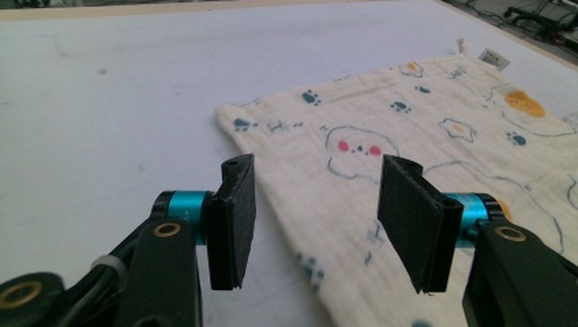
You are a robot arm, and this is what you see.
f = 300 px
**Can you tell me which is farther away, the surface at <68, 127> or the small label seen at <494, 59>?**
the small label seen at <494, 59>

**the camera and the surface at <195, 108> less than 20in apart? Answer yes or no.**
yes

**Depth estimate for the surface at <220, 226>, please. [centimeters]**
about 7.2cm

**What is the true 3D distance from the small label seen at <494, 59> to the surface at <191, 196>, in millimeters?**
about 406mm

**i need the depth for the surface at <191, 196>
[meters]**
about 0.079m

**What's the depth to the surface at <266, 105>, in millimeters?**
about 218mm

